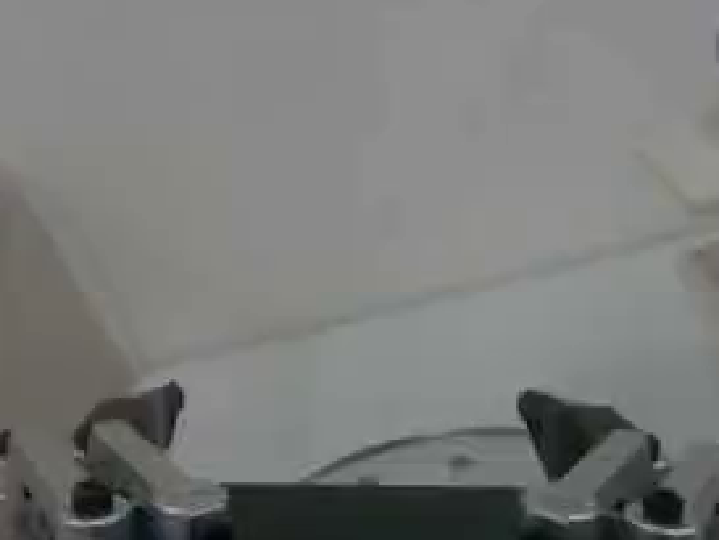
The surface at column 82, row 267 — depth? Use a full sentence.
Seen from the camera, the surface at column 82, row 267 lies at a depth of 727 millimetres.

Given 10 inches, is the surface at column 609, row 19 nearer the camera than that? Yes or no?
No.

